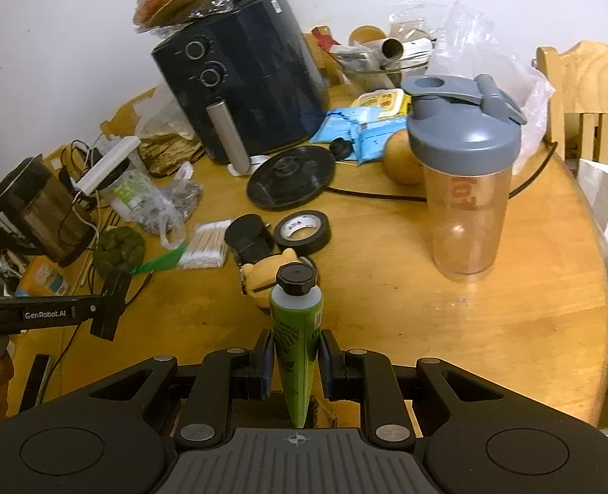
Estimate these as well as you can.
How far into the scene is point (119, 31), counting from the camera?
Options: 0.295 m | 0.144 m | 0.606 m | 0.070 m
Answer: 0.606 m
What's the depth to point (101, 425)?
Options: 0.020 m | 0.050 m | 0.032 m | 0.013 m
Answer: 0.050 m
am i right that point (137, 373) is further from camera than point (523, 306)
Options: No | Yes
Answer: No
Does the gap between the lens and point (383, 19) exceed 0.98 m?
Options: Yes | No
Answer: No
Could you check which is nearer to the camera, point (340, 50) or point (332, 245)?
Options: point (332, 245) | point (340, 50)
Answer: point (332, 245)
